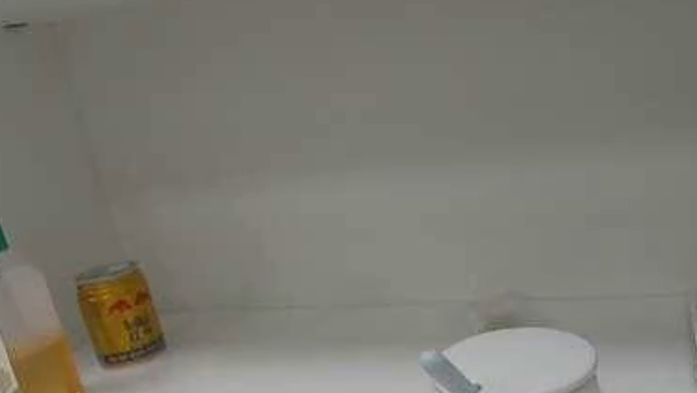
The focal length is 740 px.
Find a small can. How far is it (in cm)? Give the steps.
Location: (116, 302)
Opposite edges: (104, 266), (135, 360)
Span in pixels = sqrt((135 - 104)**2 + (360 - 266)**2) = 99 px
Actual span ~ 9.4 cm
Distance from the camera = focal length * actual span / span in pixels = 740 * 9.4 / 99 = 70.3 cm
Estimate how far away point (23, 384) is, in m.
0.590
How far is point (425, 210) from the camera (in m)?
0.708
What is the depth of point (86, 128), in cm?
79.3
